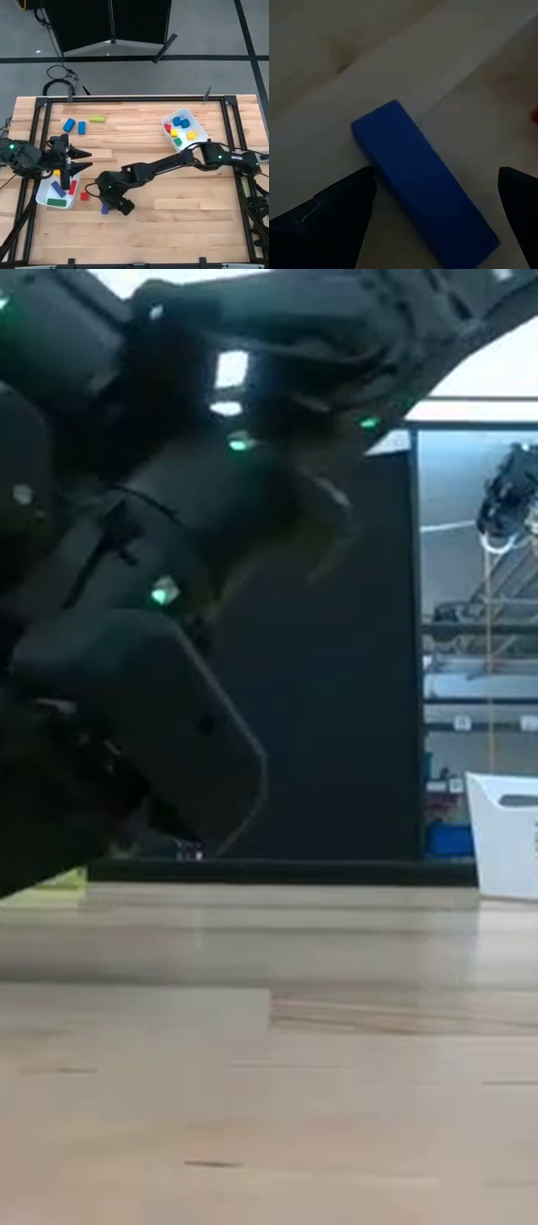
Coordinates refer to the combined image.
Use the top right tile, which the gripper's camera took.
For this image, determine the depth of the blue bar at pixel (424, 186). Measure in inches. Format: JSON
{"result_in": 3.8}
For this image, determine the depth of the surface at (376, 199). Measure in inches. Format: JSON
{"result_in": 4.2}
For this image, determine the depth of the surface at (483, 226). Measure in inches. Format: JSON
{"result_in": 3.6}
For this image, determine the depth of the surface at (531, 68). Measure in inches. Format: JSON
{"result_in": 5.5}
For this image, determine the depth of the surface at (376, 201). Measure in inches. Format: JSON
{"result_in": 4.2}
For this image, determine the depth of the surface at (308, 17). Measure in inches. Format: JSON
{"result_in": 5.2}
